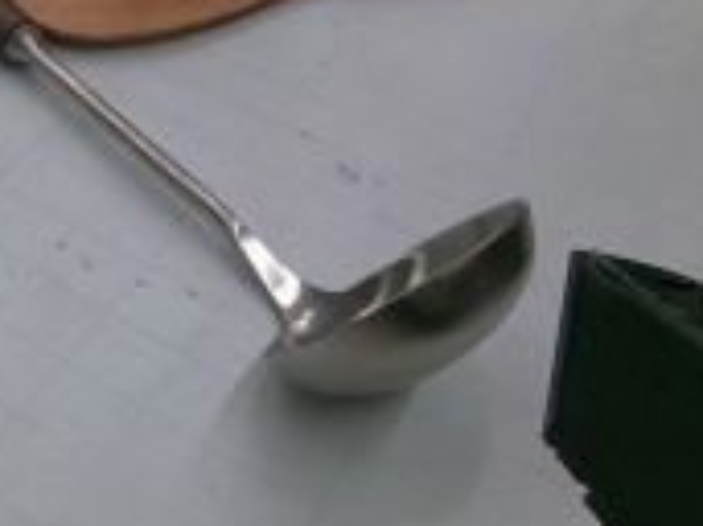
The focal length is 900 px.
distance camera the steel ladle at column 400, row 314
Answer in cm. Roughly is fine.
21 centimeters
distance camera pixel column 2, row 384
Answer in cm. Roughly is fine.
21 centimeters
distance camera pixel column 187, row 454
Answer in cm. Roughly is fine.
21 centimeters
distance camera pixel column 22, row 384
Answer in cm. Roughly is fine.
21 centimeters
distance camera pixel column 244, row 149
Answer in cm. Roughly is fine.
29 centimeters
